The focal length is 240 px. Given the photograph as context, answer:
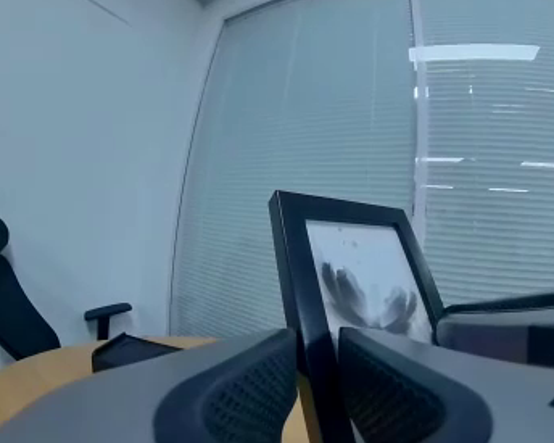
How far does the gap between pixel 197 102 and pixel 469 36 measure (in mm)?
1391

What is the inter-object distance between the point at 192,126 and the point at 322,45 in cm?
83.0

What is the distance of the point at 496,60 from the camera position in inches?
21.20

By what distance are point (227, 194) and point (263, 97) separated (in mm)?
489

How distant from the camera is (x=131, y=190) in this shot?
130.3 centimetres

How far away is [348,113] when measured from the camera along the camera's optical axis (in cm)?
84.6

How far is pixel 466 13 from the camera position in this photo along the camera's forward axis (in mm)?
587

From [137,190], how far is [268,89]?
0.909m

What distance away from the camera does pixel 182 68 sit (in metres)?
1.432

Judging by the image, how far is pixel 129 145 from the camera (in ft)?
4.133

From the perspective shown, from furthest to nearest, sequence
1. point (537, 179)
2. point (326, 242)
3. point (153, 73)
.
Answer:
1. point (153, 73)
2. point (537, 179)
3. point (326, 242)

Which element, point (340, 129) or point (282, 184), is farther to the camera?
point (282, 184)

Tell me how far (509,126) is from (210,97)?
142.7 cm

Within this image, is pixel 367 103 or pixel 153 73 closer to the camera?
pixel 367 103

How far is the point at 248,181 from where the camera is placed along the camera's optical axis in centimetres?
108.4

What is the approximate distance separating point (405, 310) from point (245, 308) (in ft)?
3.272

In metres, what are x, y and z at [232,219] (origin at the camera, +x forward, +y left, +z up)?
(1.120, 0.203, 0.007)

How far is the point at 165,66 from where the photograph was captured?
4.387 feet

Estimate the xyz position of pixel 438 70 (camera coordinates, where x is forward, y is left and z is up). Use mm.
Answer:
(658, -560, 548)

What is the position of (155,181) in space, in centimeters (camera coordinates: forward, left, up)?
(140.8, 73.0, 23.4)

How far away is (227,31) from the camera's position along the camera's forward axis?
1308 mm

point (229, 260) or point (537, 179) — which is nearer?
point (537, 179)

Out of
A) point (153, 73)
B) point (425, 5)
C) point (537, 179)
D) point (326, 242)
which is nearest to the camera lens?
point (326, 242)
